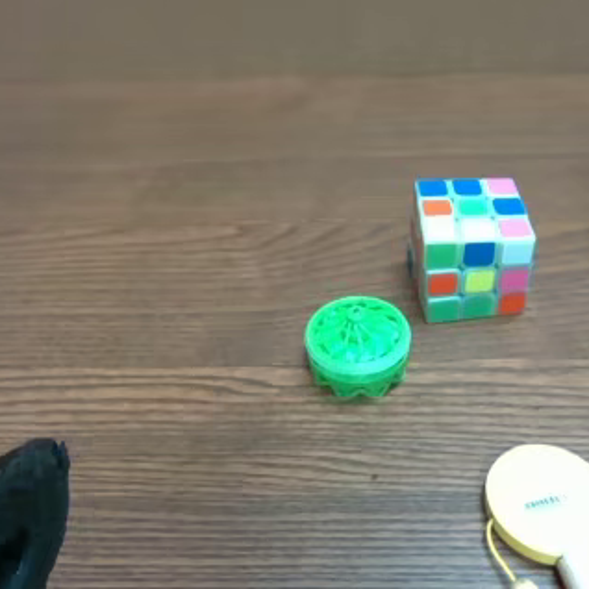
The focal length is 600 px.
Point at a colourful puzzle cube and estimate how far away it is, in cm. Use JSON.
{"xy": [473, 247], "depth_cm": 30.0}
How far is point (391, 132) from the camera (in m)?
0.503
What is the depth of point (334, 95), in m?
0.560
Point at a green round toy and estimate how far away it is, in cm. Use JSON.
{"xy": [360, 343], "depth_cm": 29.2}
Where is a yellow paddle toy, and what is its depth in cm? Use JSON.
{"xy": [551, 504], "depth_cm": 24.0}
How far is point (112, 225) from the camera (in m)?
0.409
